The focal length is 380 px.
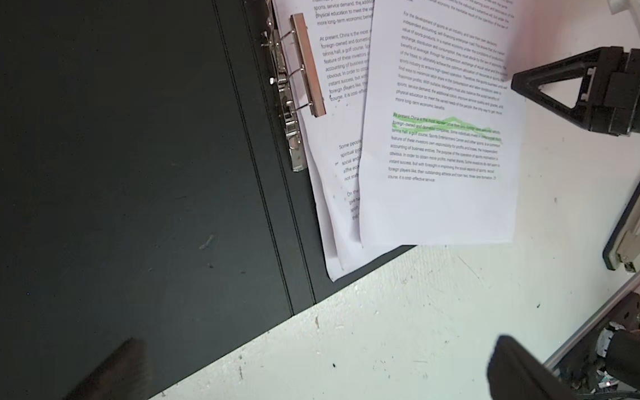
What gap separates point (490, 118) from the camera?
1.294ft

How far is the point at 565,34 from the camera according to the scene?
0.44m

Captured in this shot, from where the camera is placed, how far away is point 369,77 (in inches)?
12.29

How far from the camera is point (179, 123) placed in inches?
9.65

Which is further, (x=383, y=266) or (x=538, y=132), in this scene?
(x=538, y=132)

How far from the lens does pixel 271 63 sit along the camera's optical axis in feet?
0.88

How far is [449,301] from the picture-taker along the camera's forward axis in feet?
1.33

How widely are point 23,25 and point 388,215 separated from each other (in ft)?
0.95

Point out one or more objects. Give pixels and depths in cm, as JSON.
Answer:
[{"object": "metal clip", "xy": [291, 68], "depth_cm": 27.4}, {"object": "files", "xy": [442, 63], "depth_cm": 35.1}]

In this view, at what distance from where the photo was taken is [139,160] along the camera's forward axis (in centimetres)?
23.7

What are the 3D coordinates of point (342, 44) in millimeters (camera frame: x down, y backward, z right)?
(-118, -294, 18)

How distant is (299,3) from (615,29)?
47.4 cm

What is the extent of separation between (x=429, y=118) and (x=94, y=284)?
293mm

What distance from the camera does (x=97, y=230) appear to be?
23.3 centimetres

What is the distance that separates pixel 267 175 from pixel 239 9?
113 mm

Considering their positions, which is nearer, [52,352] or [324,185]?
[52,352]

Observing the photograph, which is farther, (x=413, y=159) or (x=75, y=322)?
(x=413, y=159)

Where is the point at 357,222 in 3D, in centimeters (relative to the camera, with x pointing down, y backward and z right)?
(1.6, -32.8, 3.2)
